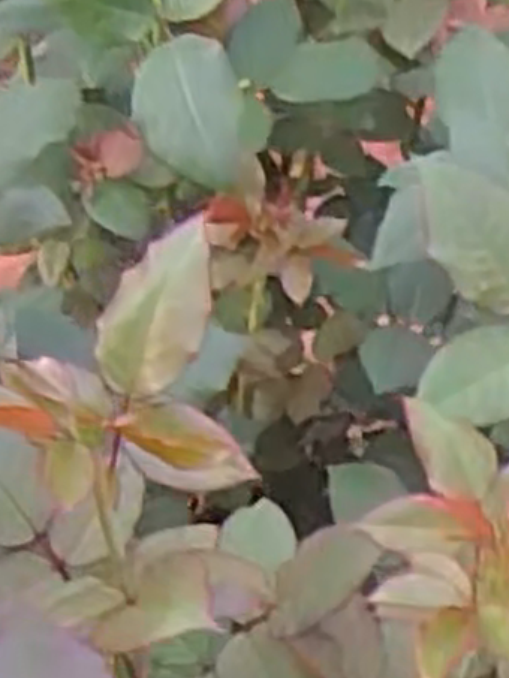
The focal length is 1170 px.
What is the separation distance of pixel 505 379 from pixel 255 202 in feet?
0.632

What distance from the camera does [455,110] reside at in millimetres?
598

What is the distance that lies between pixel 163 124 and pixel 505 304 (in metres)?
0.194

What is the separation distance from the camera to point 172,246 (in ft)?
1.048

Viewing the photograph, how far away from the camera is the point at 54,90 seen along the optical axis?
551mm

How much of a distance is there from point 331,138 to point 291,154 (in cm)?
2.9

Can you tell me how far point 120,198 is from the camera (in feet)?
2.190

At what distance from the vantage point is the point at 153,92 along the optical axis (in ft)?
1.843

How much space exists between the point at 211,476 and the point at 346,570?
0.311 feet

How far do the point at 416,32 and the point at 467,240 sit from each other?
0.757ft

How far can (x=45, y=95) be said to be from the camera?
0.546 m

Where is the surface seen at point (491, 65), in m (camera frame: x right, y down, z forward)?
(0.119, -0.137, 0.607)

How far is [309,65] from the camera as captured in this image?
2.150ft

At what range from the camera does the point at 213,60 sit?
55.3 centimetres

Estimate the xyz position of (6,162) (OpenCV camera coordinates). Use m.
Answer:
(-0.109, -0.077, 0.517)

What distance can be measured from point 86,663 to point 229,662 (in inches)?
6.39

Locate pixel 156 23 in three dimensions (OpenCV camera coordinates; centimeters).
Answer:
(-4.9, -15.5, 58.9)

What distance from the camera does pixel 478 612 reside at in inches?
12.98
